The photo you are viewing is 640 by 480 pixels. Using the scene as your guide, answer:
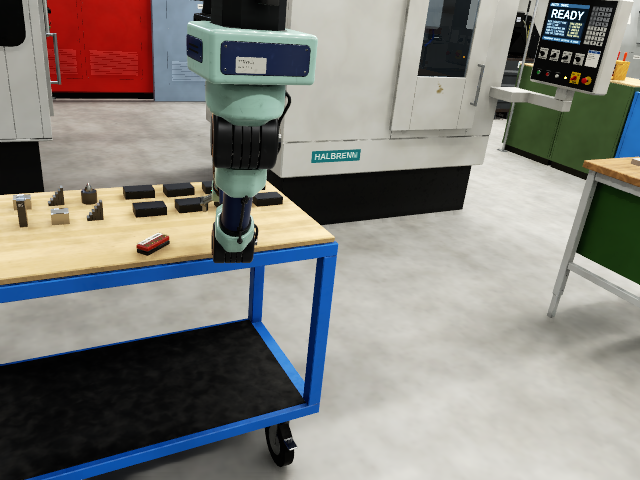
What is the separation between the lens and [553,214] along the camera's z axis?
17.146ft

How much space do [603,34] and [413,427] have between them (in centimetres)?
304.9

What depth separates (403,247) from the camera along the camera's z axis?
13.773ft

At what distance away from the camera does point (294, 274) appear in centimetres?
363.4

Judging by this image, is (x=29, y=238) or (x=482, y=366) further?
(x=482, y=366)

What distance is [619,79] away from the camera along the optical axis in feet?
20.14

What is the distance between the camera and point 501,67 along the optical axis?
14.895 ft

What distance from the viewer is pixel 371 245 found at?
4.18 meters

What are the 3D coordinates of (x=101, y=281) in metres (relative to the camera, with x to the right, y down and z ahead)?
(-0.585, 0.111, 1.473)

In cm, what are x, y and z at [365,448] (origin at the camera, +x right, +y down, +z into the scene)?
(18.9, 86.5, 228.5)

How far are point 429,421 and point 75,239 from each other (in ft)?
5.55

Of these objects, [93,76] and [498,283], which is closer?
[498,283]

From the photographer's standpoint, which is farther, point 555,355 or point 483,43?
point 483,43

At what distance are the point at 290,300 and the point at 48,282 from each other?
2.00 m

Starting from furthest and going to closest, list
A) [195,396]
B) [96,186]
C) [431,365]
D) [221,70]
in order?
[96,186] → [431,365] → [195,396] → [221,70]

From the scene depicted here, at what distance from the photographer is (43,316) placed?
9.629ft

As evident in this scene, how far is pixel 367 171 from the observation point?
434.2 cm

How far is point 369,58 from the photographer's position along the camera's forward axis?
155.42 inches

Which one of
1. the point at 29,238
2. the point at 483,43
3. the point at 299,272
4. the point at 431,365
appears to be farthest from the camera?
the point at 483,43

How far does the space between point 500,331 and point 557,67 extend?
218.5 cm

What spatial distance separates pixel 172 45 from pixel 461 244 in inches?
227.00

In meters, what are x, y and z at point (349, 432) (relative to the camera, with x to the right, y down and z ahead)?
(0.126, 0.825, 2.360)

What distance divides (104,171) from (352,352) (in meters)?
3.39
